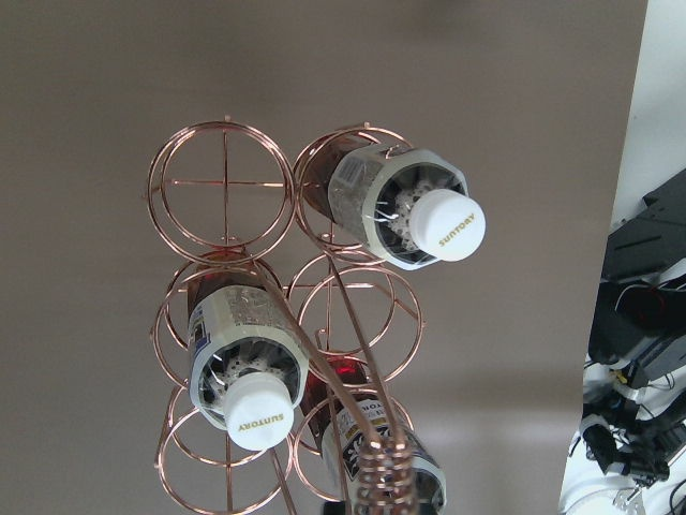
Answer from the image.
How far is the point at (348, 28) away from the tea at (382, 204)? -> About 28.2 centimetres.
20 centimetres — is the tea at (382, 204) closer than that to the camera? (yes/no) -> no
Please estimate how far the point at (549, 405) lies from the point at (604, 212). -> ~22.6 centimetres
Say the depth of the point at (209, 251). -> The camera is 49.2 centimetres from the point at (209, 251).
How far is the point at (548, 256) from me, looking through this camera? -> Its depth is about 54.6 centimetres.
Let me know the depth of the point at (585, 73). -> About 51.8 centimetres.
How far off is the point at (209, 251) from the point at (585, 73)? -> It's about 42.8 centimetres.
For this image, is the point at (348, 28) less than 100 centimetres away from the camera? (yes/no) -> yes
